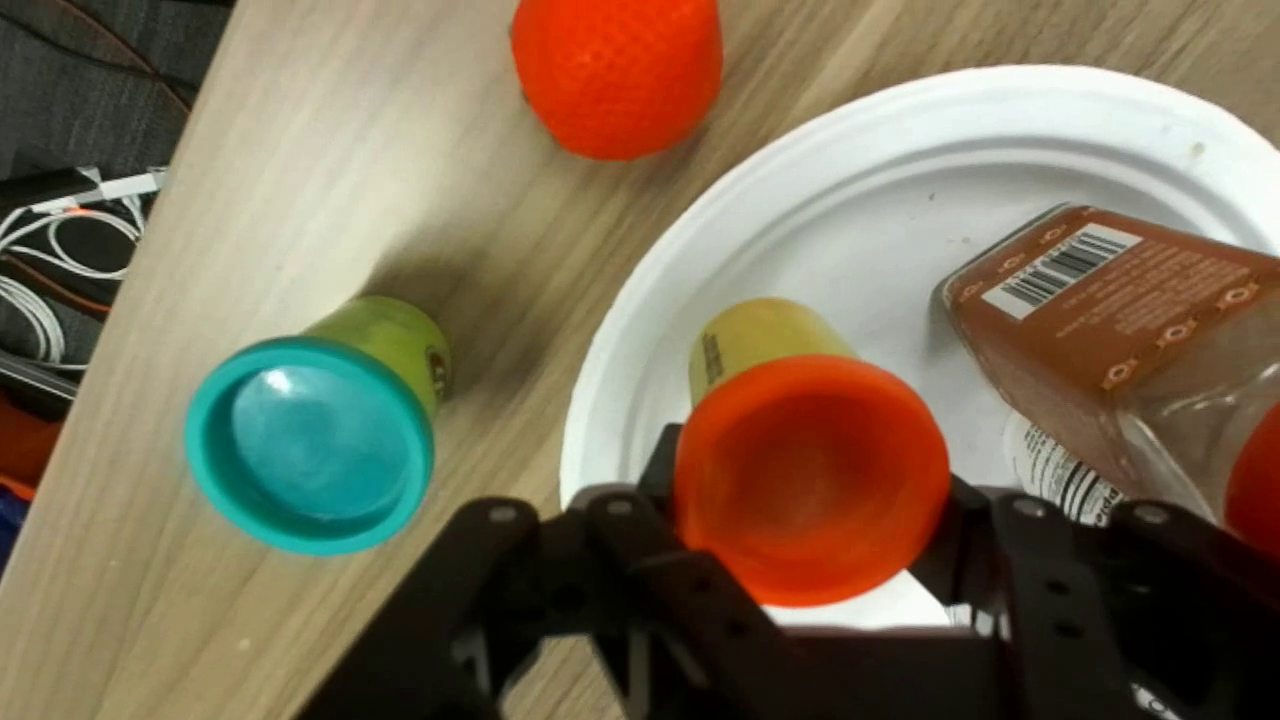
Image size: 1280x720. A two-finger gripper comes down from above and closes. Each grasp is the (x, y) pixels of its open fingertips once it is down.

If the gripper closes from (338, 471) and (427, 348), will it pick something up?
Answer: No

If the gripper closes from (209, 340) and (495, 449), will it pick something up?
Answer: Yes

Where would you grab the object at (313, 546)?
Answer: [[226, 303], [475, 481]]

